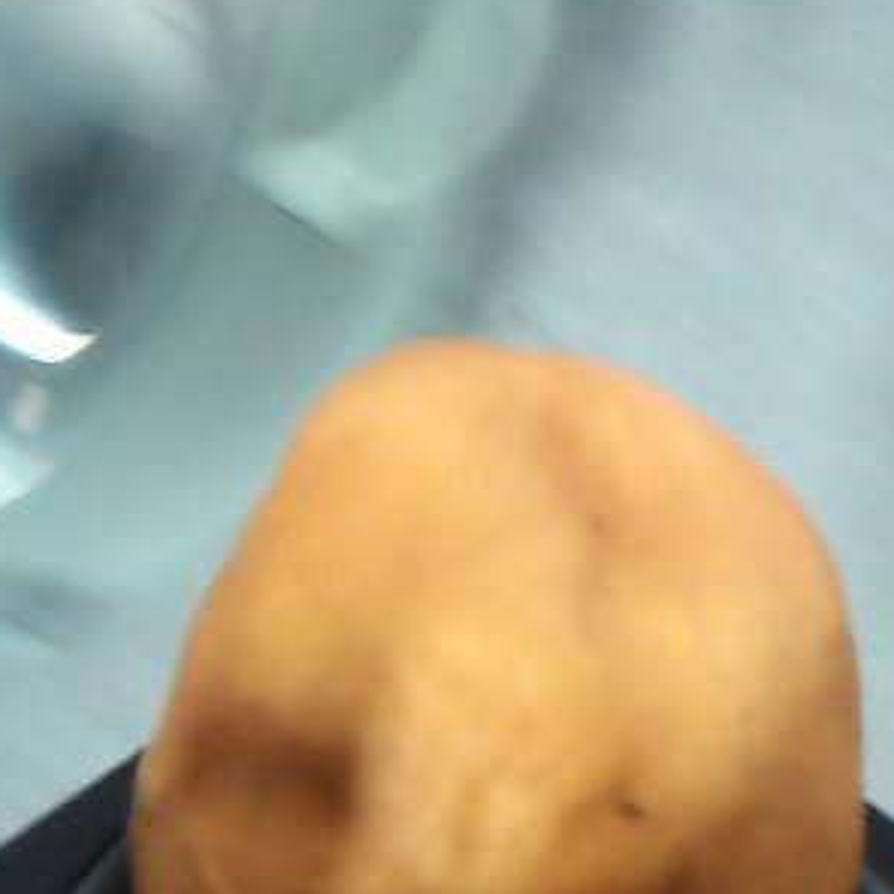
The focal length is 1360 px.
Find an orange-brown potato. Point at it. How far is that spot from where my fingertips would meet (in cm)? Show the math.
Where the fingertips would meet: pixel (487, 772), depth ≈ 13.4 cm
Orange-brown potato: pixel (496, 838), depth ≈ 7.9 cm
Ahead = object depth - fingertip depth = 7.9 - 13.4 = -5.5 cm
Right of the fingertips ≈ 0.1 cm
Down from the fingertips ≈ -0.7 cm
Distance = sqrt(ahead^2 + right^2 + down^2) = sqrt((-5.5)^2 + 0.1^2 + (-0.7)^2) = 5.5 cm
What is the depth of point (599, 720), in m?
0.082
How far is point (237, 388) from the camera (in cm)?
26.2
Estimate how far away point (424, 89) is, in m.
0.229
